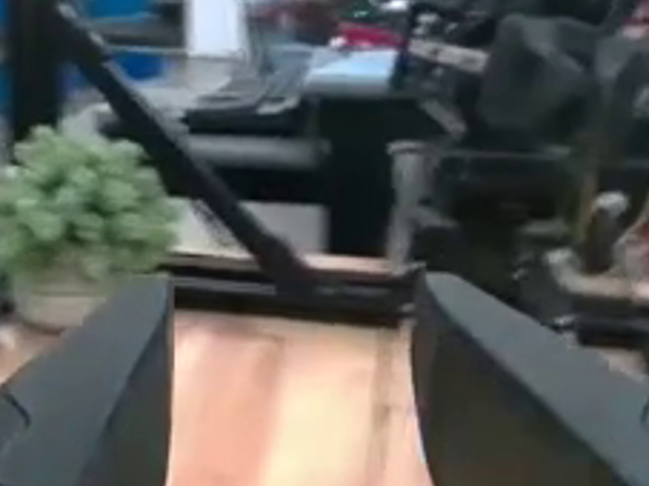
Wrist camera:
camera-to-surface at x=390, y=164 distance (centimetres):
110.2
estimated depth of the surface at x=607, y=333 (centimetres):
74.4
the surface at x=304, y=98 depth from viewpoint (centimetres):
117.6
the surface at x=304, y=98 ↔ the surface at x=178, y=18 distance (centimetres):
418.1
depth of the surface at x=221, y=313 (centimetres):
78.1
